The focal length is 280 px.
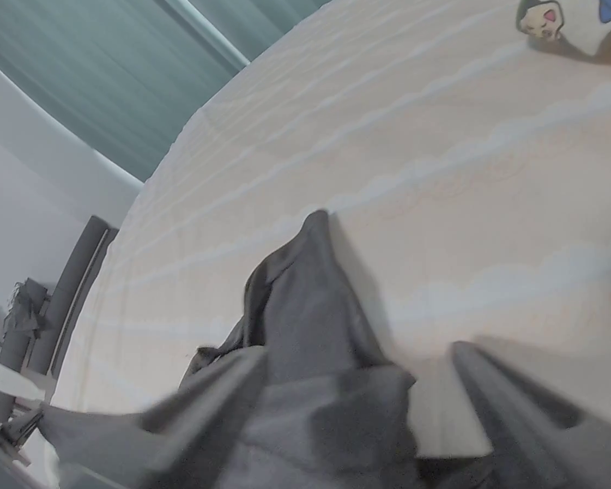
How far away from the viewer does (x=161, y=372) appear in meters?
0.261

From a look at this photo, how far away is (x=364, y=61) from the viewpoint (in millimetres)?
276

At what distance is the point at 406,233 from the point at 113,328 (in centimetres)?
53.3

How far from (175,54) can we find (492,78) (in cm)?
169.5

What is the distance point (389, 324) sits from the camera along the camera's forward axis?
0.123 meters

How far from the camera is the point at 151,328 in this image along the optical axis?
32.5 centimetres

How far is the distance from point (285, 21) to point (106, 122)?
1554 millimetres

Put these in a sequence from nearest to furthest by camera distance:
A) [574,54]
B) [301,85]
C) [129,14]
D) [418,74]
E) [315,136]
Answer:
[574,54] < [418,74] < [315,136] < [301,85] < [129,14]

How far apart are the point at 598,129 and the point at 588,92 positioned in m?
0.028

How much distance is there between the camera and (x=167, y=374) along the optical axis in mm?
250

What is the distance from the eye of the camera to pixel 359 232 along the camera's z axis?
0.533 feet

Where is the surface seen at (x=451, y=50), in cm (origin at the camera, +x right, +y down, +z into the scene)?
(11.6, -15.8, 17.8)

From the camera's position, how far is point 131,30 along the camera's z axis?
3.838ft

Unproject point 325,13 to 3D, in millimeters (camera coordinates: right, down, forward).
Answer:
(33, -622, 617)

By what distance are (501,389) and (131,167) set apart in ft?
8.967

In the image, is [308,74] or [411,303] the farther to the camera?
[308,74]

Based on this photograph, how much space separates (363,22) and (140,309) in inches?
21.76

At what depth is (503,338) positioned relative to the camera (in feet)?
0.282

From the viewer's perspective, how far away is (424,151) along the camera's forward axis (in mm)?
153

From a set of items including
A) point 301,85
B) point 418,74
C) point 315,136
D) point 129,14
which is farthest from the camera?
point 129,14

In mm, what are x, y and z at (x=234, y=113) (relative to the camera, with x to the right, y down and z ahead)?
(-168, -287, 592)

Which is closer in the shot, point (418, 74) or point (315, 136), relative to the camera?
point (418, 74)

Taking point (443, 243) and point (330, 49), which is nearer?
point (443, 243)
